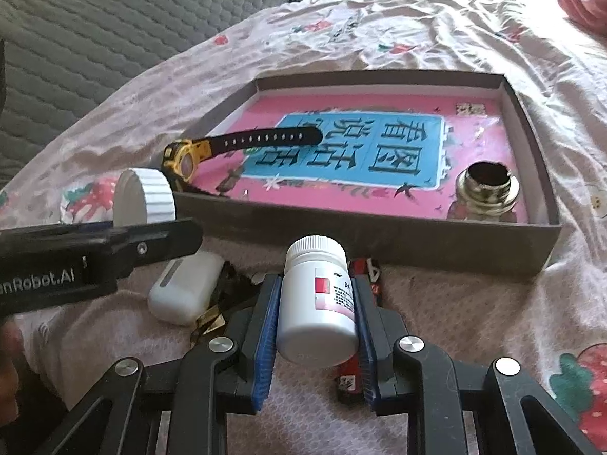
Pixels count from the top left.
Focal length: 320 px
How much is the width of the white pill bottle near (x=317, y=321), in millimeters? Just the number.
24
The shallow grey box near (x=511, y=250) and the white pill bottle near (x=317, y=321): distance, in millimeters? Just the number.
109
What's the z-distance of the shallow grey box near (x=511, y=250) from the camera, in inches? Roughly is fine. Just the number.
5
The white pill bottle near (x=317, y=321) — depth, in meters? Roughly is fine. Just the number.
0.09
